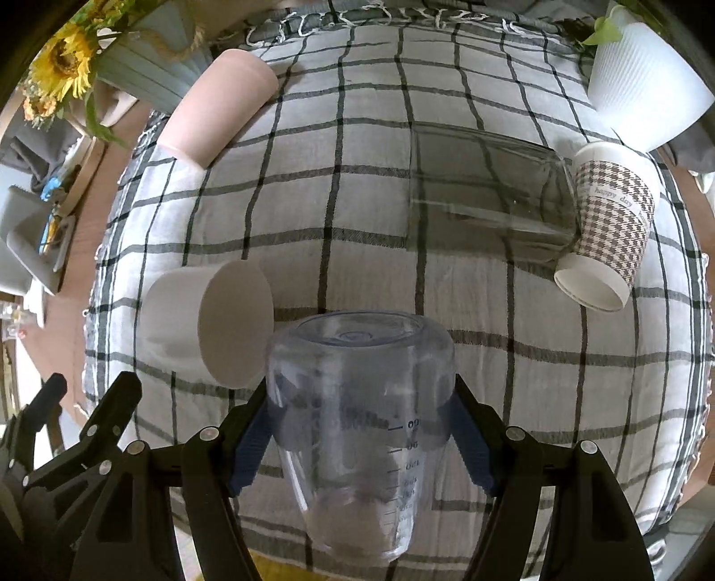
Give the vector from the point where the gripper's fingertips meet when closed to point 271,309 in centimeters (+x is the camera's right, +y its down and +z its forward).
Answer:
(-5.8, -3.5, 3.9)

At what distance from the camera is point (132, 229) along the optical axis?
207mm

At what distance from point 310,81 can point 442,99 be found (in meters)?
0.132

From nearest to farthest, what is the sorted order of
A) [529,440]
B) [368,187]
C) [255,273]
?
[529,440] → [255,273] → [368,187]

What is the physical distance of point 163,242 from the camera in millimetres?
196

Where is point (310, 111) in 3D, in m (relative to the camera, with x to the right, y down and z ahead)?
(-0.044, -0.172, 0.196)

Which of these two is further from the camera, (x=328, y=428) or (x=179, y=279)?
(x=179, y=279)

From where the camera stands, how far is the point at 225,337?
0.401 feet

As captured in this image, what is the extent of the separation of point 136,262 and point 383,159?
0.802ft

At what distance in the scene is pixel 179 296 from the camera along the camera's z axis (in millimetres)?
112

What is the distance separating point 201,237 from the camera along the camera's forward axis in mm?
189

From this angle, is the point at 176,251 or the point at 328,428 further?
the point at 176,251

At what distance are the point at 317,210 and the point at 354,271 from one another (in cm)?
5.1

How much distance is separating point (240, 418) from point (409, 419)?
0.057 metres

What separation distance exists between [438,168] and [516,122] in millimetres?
99

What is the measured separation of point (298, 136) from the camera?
0.628 feet

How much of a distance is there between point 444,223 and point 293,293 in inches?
4.15

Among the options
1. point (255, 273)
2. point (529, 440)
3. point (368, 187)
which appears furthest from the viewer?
point (368, 187)

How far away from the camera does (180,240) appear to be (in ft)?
0.631

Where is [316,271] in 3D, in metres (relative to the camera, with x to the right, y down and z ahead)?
(-0.028, -0.021, 0.170)

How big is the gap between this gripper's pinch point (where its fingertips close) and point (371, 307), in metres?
0.049

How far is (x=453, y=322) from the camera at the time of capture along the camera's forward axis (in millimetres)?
153

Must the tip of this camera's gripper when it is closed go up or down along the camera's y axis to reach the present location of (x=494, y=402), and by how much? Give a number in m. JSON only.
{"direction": "down", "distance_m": 0.020}

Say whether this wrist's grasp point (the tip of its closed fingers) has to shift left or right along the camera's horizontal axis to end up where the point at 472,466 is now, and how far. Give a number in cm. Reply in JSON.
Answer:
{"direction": "right", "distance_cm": 3.5}

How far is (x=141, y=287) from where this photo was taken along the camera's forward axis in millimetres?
194

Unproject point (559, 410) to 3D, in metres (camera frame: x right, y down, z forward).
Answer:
(0.127, 0.066, 0.133)

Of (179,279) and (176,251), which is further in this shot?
(176,251)
